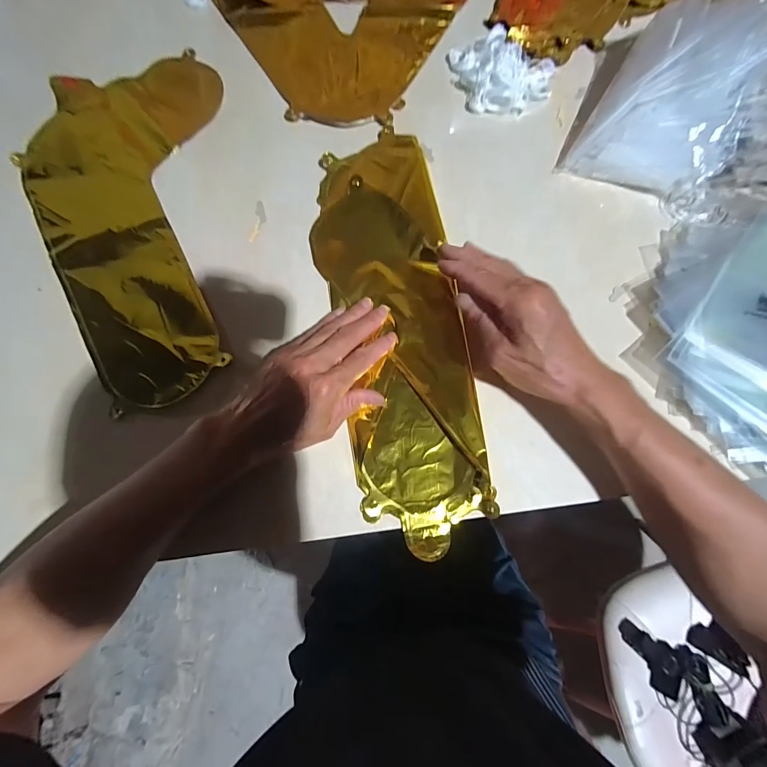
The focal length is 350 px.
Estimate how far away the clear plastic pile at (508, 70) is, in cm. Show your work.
Opposite edges: (465, 109), (553, 61)
True size ≈ 11.5 cm
Size in pixels = sqrt((553 - 465)^2 + (109 - 61)^2) = 100 px
Distance from the camera = focal length * true size / size in pixels = 350 * 11.5 / 100 = 40.2 cm
